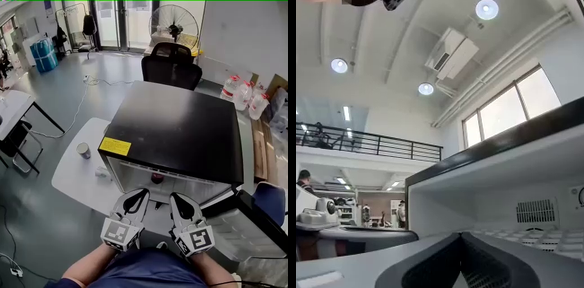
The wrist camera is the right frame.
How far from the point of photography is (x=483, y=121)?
4490 mm

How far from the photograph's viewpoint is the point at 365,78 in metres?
4.832

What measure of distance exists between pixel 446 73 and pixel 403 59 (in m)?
1.487

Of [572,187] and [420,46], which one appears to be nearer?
[572,187]

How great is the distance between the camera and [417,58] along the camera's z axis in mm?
4207

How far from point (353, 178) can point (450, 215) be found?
561.6cm

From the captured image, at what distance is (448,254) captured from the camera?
0.234 ft

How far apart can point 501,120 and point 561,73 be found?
6.718 feet

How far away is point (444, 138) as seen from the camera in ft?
18.653

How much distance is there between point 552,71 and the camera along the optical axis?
2.363 m

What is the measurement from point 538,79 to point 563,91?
0.987 metres

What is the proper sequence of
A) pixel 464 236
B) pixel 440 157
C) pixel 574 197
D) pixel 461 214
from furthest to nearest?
pixel 440 157 > pixel 461 214 > pixel 574 197 > pixel 464 236

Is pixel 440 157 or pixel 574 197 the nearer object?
pixel 574 197

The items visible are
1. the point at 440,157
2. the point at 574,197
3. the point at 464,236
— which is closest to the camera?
the point at 464,236

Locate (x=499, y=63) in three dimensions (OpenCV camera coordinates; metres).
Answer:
(1.552, -2.306, 3.375)

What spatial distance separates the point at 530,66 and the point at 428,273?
4.500 m

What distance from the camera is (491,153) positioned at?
0.429ft

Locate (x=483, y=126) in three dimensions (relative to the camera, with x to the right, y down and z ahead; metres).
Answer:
(1.458, -0.601, 4.435)

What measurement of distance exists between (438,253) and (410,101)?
6.026 metres

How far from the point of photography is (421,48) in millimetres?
3895

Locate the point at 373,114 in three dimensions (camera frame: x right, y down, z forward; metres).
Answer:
(-2.389, -1.101, 4.810)

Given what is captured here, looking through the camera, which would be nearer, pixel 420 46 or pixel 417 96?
pixel 420 46

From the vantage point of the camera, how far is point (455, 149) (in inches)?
193.99
